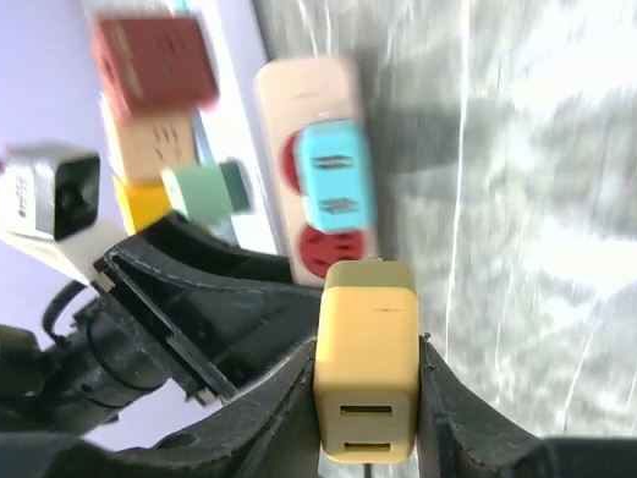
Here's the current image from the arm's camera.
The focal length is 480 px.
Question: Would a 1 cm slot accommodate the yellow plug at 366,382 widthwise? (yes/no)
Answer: no

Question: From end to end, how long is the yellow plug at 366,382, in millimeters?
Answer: 56

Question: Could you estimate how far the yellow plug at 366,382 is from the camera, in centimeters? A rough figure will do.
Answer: 11

